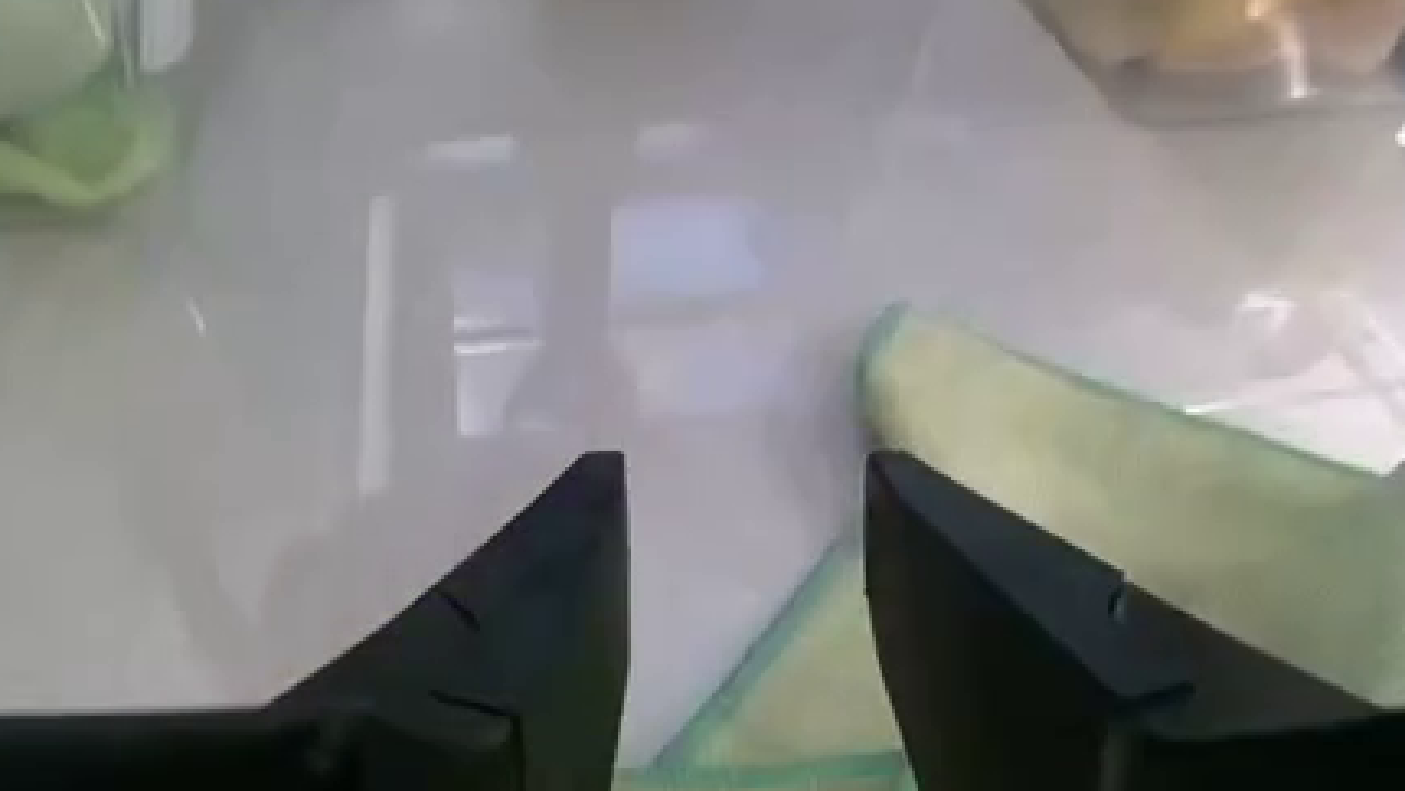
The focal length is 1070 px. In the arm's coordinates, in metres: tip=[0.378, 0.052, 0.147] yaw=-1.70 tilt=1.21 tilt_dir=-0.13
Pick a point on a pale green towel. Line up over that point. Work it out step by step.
Pale green towel: pixel (1230, 537)
Going straight down, the gripper lands: below the image
Error right in the image: about 0.136 m
Error up in the image: about 0.095 m
Image right, in the arm's axes = (cos(yaw), sin(yaw)) = (cos(-1.70), sin(-1.70)) = (-0.129, -0.992)
Image up, in the arm's axes = (-sin(yaw), cos(yaw)) = (0.992, -0.129)
Move = error right * image right + error up * image up = 0.136 * (-0.129, -0.992) + 0.095 * (0.992, -0.129) = (0.077, -0.147) m
New position = tip + move = (0.378, 0.052) + (0.077, -0.147) = (0.455, -0.095) m
Length of the move = sqrt(0.077^2 + (-0.147)^2) = 0.166 m
Lined up before the move (within 0.02 m)? 0.166 >= 0.02, so no
